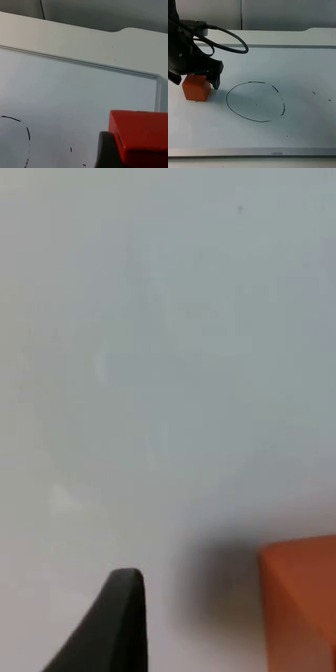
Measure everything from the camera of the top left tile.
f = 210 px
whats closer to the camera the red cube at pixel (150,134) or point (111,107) red cube at pixel (150,134)
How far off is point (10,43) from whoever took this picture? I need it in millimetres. 571
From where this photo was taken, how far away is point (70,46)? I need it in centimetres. 57.0
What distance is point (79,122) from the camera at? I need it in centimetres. 47.3
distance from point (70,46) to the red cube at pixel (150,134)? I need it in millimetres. 495
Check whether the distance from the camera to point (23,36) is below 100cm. yes
